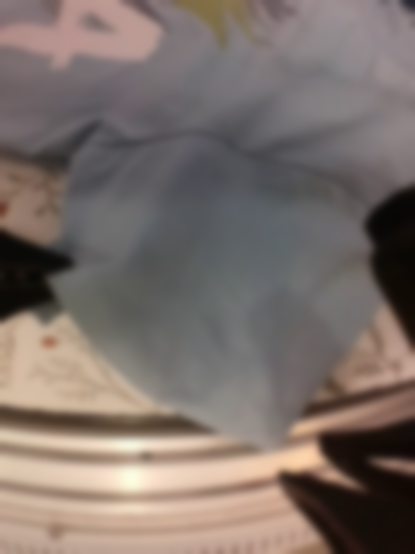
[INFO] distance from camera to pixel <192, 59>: 137 mm
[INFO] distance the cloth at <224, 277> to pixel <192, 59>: 125 mm
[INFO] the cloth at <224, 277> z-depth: 141 mm
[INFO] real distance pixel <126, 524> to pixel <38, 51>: 288 mm
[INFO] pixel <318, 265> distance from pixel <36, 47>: 211 mm
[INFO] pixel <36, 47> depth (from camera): 118 mm
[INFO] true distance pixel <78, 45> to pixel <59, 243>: 119 mm
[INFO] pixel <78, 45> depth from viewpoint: 124 mm
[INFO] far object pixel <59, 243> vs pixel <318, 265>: pixel <318, 265>
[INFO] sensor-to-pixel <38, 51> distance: 119 mm
